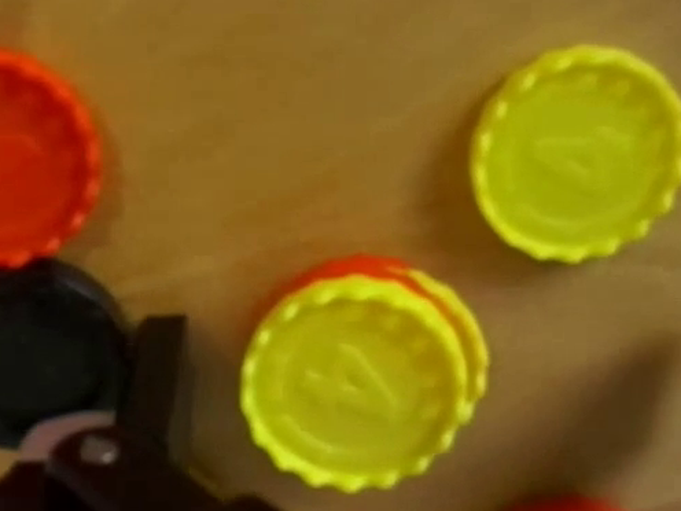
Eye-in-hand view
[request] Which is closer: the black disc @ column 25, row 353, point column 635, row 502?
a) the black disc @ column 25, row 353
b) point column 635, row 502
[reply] a) the black disc @ column 25, row 353
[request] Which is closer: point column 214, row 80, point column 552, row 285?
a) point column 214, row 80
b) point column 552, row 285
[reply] a) point column 214, row 80
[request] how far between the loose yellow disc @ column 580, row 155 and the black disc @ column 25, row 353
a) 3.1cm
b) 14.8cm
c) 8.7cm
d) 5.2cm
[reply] c) 8.7cm
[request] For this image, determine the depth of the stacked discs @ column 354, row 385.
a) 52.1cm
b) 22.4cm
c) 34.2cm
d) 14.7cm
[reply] d) 14.7cm
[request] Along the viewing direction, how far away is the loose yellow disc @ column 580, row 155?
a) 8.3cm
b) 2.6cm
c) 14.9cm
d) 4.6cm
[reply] c) 14.9cm
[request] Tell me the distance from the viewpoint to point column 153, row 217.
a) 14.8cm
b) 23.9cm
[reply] a) 14.8cm
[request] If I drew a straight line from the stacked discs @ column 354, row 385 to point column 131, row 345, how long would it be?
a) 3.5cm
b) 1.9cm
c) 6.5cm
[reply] a) 3.5cm
